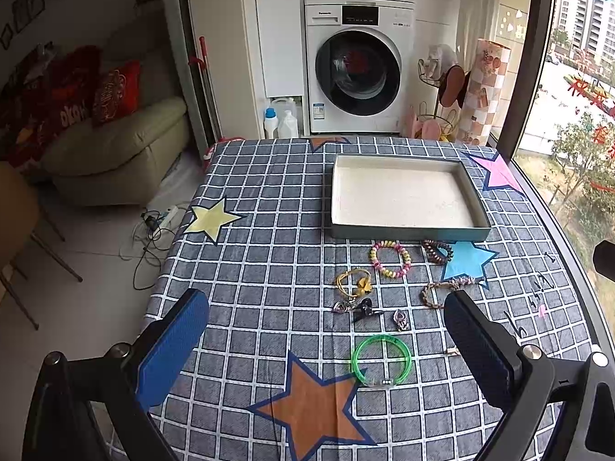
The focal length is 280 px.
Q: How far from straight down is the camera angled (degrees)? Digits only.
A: 41
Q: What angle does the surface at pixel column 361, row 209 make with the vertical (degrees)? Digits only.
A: 88
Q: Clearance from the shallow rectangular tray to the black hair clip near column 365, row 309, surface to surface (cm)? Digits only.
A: 11.6
